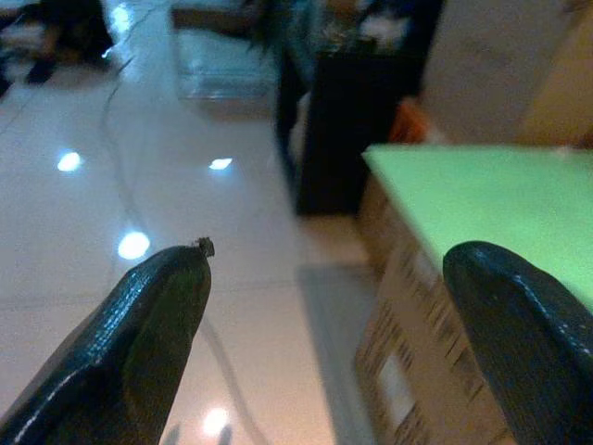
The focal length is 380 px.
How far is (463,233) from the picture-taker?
42.0 cm

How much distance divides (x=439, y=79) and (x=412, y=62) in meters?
0.106

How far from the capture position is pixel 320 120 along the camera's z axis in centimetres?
97.1

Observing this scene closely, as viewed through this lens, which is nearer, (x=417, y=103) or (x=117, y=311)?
(x=117, y=311)

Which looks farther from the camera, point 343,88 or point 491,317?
point 343,88

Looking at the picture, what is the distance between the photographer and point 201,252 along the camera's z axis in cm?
9.7

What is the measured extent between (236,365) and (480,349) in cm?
81.0

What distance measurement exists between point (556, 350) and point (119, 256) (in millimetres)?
1029

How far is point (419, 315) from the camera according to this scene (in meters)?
0.593

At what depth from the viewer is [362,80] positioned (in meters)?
0.918

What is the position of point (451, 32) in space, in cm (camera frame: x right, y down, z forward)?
(33.2, -40.9, 80.6)

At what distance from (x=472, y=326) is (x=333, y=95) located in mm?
908

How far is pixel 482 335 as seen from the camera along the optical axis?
3.30 inches

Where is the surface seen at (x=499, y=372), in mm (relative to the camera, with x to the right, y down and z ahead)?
(42, 31, 78)

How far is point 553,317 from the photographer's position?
0.214 ft

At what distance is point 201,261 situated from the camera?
0.095 metres

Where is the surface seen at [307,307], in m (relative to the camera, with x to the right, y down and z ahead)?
(0.024, 0.213, 0.952)

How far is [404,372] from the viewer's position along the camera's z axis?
2.160 ft

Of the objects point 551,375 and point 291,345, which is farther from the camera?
point 291,345

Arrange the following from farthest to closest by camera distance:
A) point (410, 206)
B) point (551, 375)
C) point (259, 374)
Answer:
point (259, 374) > point (410, 206) > point (551, 375)

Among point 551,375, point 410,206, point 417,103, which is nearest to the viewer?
point 551,375

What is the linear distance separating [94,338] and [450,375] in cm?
55.4
